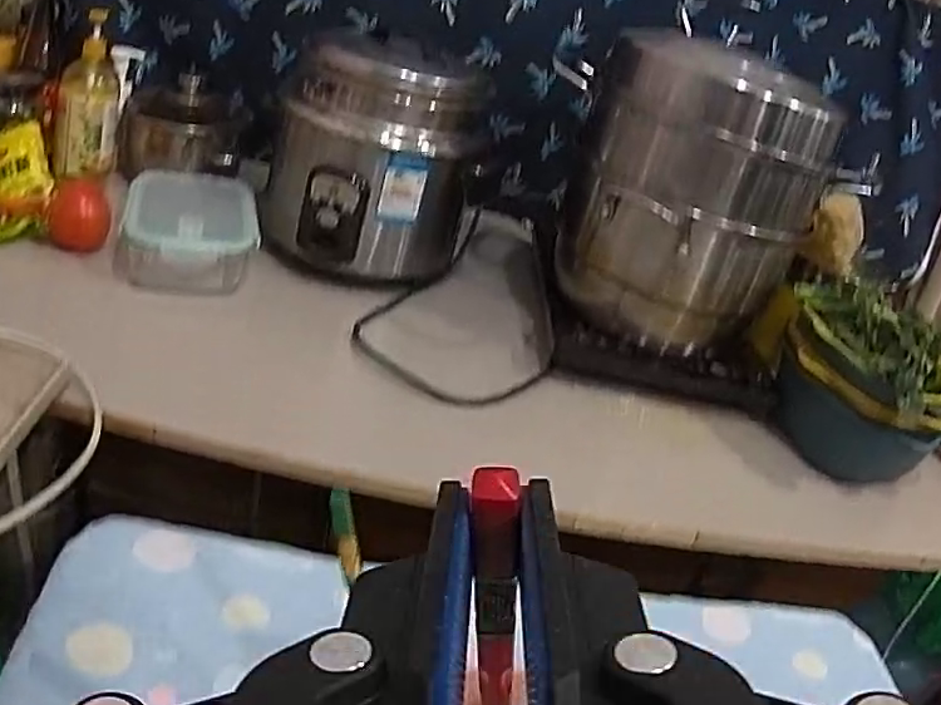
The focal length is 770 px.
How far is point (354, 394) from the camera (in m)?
0.704
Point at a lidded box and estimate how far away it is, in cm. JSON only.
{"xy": [186, 226], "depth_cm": 76.2}
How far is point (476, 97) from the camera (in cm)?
84.1
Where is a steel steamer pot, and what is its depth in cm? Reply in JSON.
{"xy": [698, 188], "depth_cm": 74.7}
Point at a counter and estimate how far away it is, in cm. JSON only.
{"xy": [305, 389], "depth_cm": 68.9}
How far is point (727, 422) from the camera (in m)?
0.842
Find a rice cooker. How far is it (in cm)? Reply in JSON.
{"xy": [366, 172], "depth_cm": 80.7}
